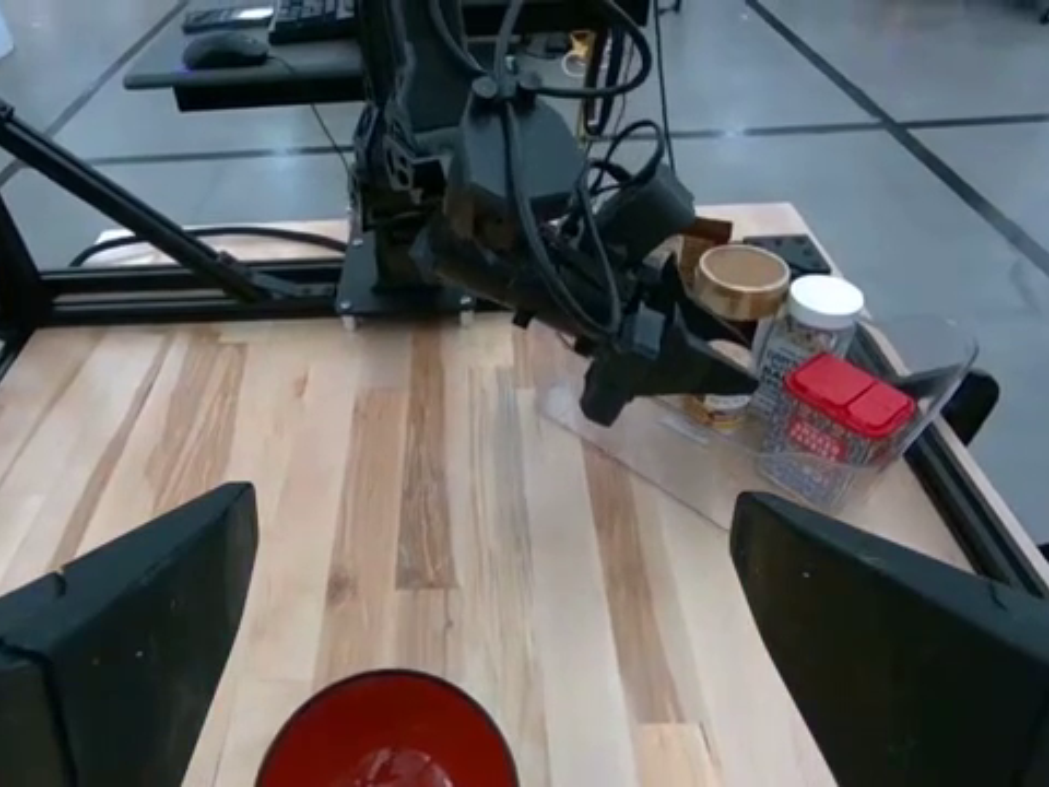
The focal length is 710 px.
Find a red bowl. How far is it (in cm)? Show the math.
Location: (392, 729)
Endpoints: (285, 727), (494, 727)
Size in the image = 494 - 285 = 209 px
Real size ≈ 9.5 cm
Depth = focal length * real size / size in the image = 710 * 9.5 / 209 = 32.3 cm
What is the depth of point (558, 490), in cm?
50.1
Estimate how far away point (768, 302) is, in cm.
47.3
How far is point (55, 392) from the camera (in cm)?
61.0
